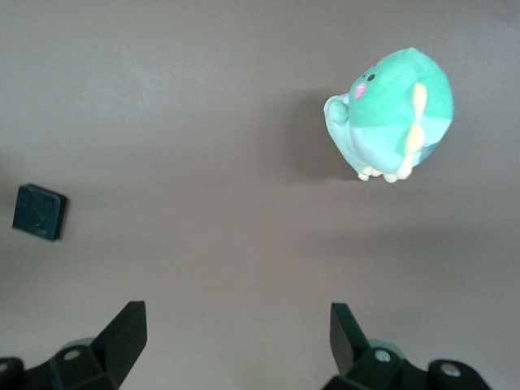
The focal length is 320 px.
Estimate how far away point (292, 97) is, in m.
0.476
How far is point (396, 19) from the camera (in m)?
0.445
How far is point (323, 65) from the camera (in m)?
0.463
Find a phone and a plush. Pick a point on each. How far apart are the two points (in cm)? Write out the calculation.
Phone: at (39, 211), depth ≈ 52.1 cm
Plush: at (393, 114), depth ≈ 30.7 cm
Difference across the image ≈ 51.2 cm
Depth difference = 52.1 − 30.7 = 21.4 cm
Total distance = √(difference across the image² + depth difference²) = √(51.2² + 21.4²) = 55.5 cm
